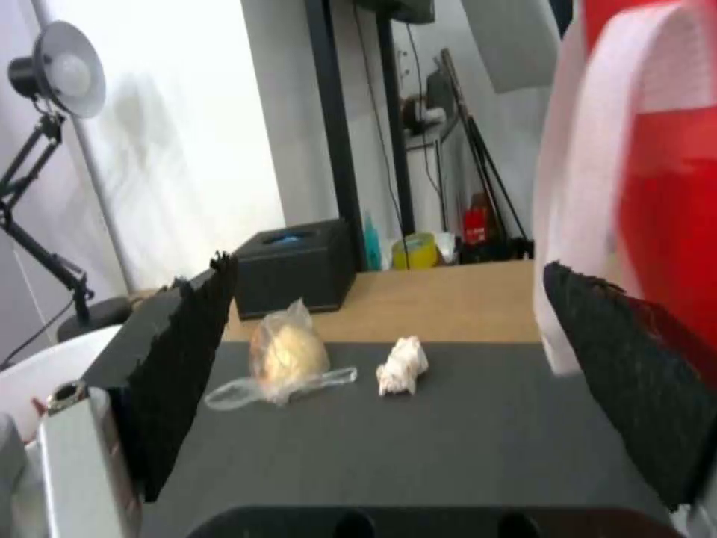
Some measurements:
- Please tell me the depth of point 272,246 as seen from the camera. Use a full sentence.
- The estimated depth of point 272,246 from the camera is 65.9 cm.
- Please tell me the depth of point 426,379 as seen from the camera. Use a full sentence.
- The estimated depth of point 426,379 from the camera is 42.7 cm.
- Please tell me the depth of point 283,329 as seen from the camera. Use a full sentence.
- The estimated depth of point 283,329 from the camera is 46.5 cm.
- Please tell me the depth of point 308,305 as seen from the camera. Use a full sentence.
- The estimated depth of point 308,305 from the camera is 63.6 cm.
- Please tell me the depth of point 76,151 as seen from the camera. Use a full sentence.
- The estimated depth of point 76,151 from the camera is 90.3 cm.
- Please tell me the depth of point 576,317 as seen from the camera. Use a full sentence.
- The estimated depth of point 576,317 from the camera is 10.2 cm.
